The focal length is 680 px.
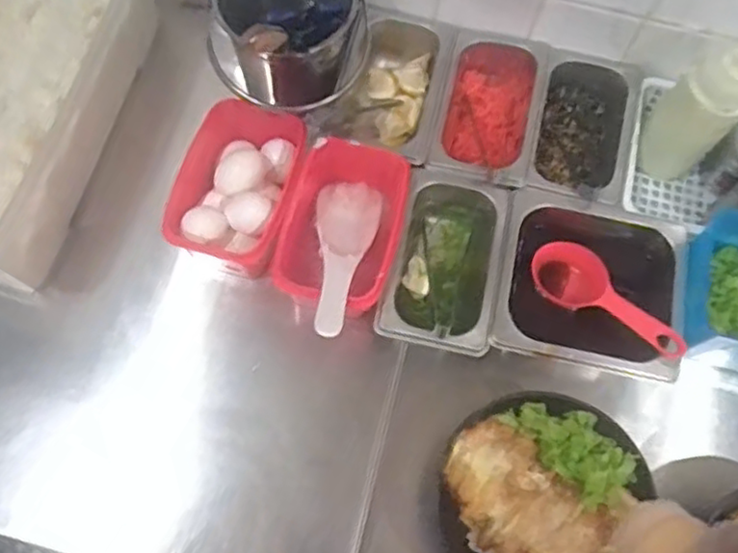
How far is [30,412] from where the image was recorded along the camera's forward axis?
655 mm

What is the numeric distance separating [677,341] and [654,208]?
0.183 m

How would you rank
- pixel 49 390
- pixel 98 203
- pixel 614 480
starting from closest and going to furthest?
pixel 614 480
pixel 49 390
pixel 98 203

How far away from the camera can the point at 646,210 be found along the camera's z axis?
0.742 metres

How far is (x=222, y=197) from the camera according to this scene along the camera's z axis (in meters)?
0.660

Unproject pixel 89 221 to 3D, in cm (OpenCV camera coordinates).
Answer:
(-30.1, -6.0, 73.4)

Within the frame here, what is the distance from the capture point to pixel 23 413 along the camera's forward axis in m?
0.652

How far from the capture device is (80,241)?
2.378ft

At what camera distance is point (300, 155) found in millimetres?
641

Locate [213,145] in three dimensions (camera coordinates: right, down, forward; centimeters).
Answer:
(-15.4, -12.9, 67.6)

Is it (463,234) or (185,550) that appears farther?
(463,234)

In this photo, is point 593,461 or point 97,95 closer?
point 593,461

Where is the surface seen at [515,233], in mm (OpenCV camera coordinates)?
(141, -41, 653)

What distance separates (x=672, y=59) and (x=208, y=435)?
613 mm

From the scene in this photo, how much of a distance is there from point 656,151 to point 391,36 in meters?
0.317

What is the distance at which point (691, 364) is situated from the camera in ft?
2.356

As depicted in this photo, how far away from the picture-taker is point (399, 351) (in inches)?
26.66

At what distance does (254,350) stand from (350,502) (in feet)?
0.576

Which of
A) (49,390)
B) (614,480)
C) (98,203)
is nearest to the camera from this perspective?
(614,480)

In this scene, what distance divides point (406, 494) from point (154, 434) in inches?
9.79

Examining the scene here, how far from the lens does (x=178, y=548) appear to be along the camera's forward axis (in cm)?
61.9

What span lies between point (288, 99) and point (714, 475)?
55.7 cm
